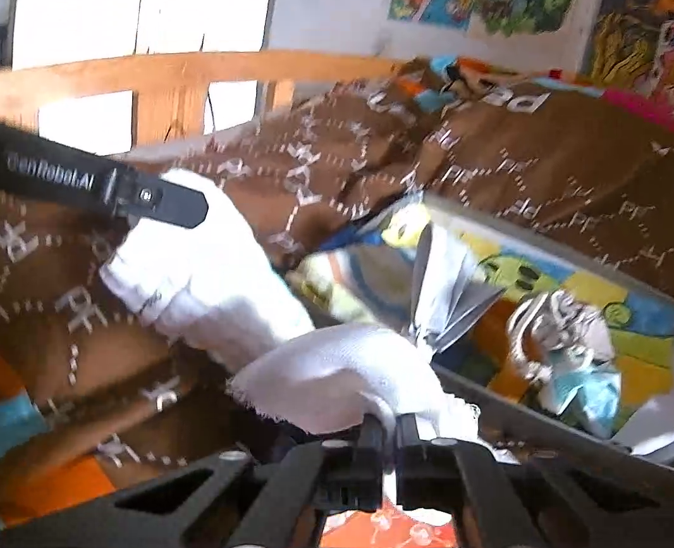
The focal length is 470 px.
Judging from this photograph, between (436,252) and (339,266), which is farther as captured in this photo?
(339,266)

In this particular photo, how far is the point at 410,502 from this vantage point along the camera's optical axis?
9.1cm

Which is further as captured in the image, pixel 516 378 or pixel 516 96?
pixel 516 96

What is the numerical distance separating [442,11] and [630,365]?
3.495 ft

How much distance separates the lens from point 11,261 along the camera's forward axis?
0.299 meters

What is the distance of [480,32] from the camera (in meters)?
1.050

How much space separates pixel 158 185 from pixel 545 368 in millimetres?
262

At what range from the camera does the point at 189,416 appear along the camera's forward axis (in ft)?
0.911

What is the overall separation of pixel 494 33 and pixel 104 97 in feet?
3.021

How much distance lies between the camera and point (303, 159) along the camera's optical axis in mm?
557

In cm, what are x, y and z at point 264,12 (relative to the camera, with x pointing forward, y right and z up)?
(146.6, -27.5, 92.2)

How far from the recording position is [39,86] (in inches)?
17.10

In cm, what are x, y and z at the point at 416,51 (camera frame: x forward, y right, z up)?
(117.6, 20.3, 61.4)

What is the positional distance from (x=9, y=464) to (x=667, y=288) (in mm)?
627

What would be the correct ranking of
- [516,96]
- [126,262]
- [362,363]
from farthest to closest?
[516,96] > [126,262] > [362,363]

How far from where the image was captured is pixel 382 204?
531mm

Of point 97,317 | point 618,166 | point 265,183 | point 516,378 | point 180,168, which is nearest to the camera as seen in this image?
point 97,317

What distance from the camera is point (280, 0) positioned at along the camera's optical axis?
1.409 metres

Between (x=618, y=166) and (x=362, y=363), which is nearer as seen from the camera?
(x=362, y=363)

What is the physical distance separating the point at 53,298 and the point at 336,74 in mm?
734

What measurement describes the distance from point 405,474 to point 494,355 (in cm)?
28.9

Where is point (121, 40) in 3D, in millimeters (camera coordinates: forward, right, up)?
(1826, -1024, 1088)

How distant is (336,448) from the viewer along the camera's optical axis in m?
0.096
